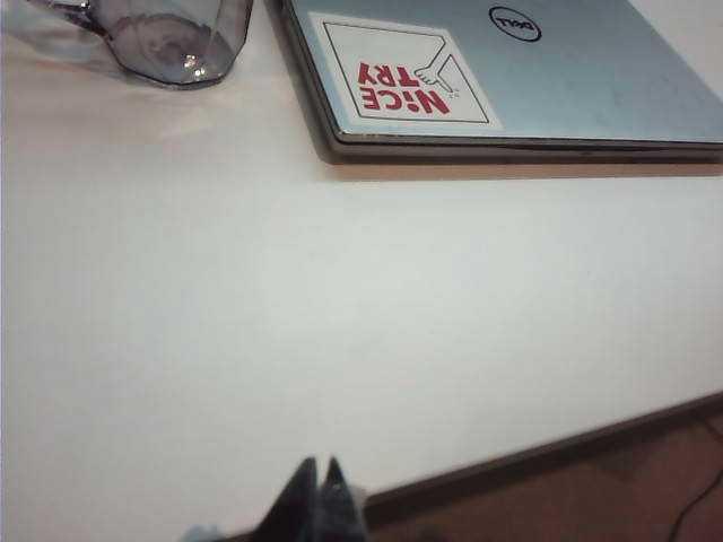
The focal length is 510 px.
How far is the point at (73, 200) away from the point at (541, 119)? [centimetres] 24.2 cm
hey which is further back, the point at (541, 119) or the point at (223, 492) The point at (541, 119)
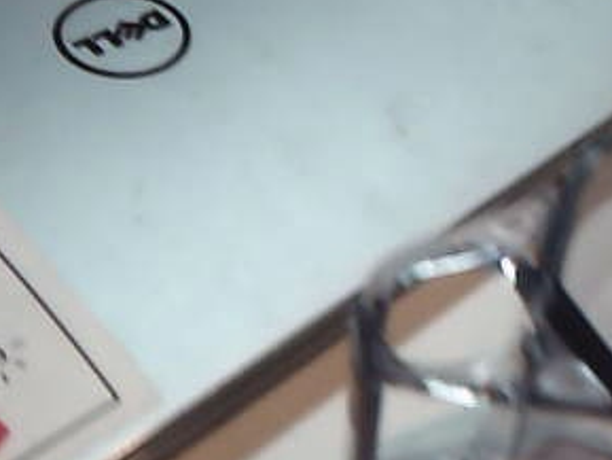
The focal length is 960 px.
How far is the point at (15, 433) away from the point at (361, 28)? [centimetres] 16.8 cm
hey which is further back, the point at (15, 433) or the point at (433, 147) The point at (433, 147)
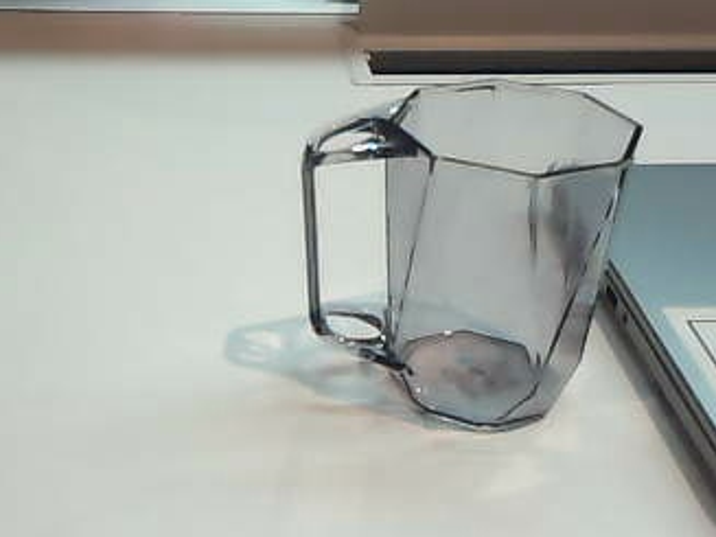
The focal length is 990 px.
How far is the point at (296, 174) away from the point at (671, 207)? [centimetres] 18.5 cm
hey which is further back, the point at (263, 492) or the point at (668, 97) The point at (668, 97)
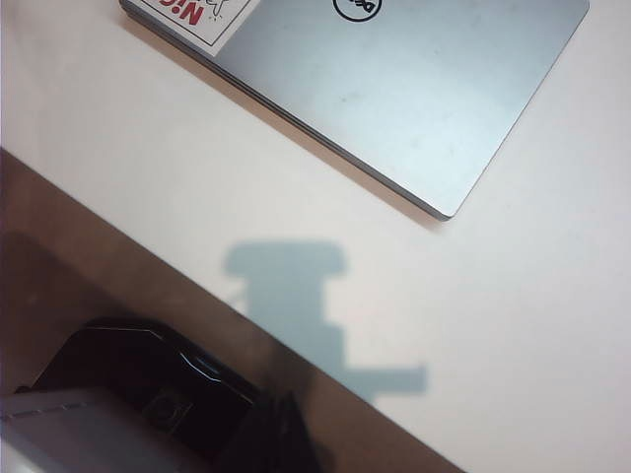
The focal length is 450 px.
How far is the point at (614, 440) away from the point at (153, 304)? [centimetres] 102.9 cm
hey which is further back, the point at (0, 227) or the point at (425, 276) The point at (0, 227)
